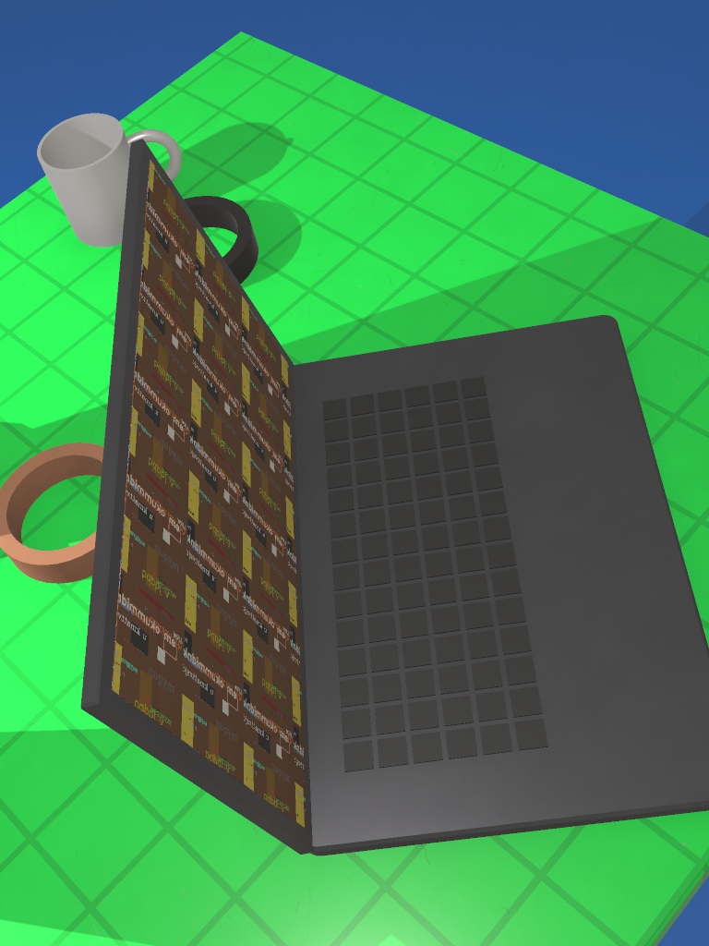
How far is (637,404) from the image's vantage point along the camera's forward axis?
71.3 centimetres

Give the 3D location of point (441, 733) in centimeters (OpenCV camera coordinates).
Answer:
(4.8, 14.3, 60.7)

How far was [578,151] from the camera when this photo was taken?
74.10 inches

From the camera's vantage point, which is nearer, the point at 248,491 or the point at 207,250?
the point at 248,491

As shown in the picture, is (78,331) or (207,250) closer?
(207,250)

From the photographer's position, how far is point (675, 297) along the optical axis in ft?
2.54

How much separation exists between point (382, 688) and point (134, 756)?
151 mm

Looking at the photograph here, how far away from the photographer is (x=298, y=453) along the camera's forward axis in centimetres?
73.7

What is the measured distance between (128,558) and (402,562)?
9.29 inches

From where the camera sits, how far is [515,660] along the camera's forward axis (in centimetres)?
62.4

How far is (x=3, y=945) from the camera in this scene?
23.34 inches

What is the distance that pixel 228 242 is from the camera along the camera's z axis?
2.913 feet

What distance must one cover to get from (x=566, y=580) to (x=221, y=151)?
0.52 meters

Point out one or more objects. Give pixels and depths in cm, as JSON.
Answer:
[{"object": "mug", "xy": [100, 180], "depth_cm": 85.8}]

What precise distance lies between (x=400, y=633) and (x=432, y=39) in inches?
69.40

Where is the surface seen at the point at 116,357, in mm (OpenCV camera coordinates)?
(-114, -55, 527)

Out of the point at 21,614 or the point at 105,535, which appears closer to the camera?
the point at 105,535

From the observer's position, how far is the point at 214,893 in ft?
1.94
